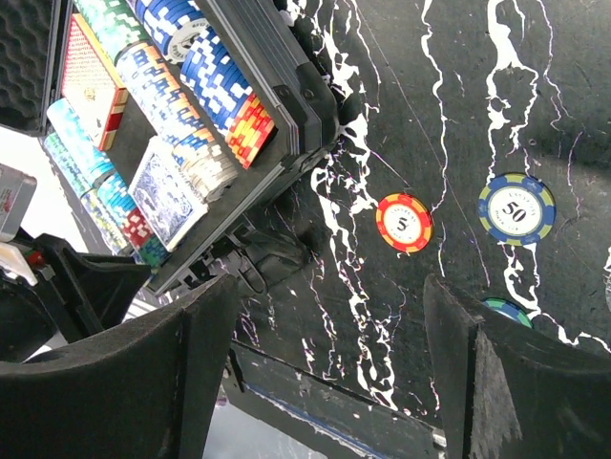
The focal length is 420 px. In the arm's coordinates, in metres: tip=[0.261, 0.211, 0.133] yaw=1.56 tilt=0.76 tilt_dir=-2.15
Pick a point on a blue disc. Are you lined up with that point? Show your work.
Blue disc: at (516, 200)
Spot straight below the gripper: (466, 185)
Error right in the picture ≈ 0.029 m
Error up in the picture ≈ -0.001 m
Picture right, in the arm's axes = (cos(yaw), sin(yaw)) = (cos(1.56), sin(1.56)) = (0.011, 1.000)
Picture up, in the arm's axes = (-sin(yaw), cos(yaw)) = (-1.000, 0.011)
Move = error right * picture right + error up * picture up = 0.029 * (0.011, 1.000) + (-0.001) * (-1.000, 0.011) = (0.001, 0.029) m
New position = tip + move = (0.261, 0.211) + (0.001, 0.029) = (0.262, 0.240) m
Distance to move = sqrt(0.001^2 + 0.029^2) = 0.029 m
Lined up (within 0.02 m)? 0.029 >= 0.02, so no
